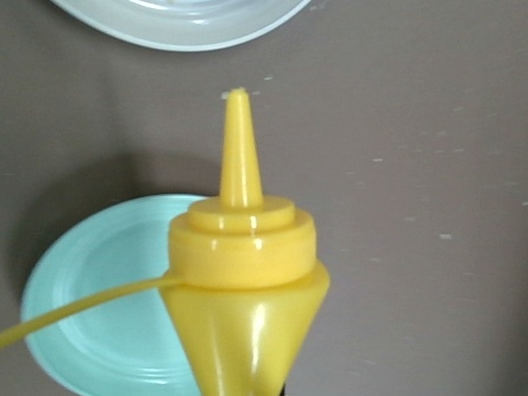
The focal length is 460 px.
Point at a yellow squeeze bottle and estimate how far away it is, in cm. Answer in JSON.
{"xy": [244, 300], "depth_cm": 10.6}
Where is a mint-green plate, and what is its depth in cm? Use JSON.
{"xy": [114, 353], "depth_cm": 36.4}
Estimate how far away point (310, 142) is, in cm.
33.2
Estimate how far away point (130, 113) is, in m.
0.283
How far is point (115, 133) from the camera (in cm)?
28.6
